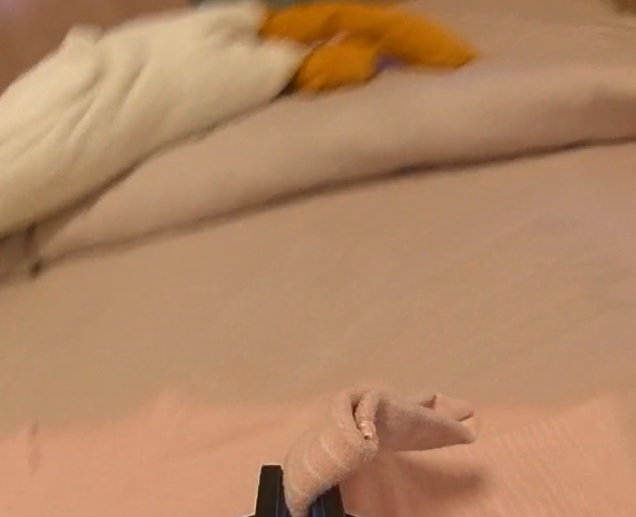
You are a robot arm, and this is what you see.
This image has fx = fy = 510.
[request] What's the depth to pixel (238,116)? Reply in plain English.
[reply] Looks like 58.8 cm.
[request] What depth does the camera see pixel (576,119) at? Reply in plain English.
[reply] Maybe 44.5 cm.
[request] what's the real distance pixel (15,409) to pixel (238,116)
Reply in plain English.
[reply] They're about 40.5 cm apart.
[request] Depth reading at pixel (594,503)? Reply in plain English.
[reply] Around 17.0 cm.
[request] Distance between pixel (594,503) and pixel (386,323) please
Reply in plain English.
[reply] Around 16.6 cm, point to point.
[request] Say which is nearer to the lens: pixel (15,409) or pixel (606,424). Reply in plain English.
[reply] Pixel (606,424) is closest.
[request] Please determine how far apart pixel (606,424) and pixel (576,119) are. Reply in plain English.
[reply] About 34.8 cm apart.
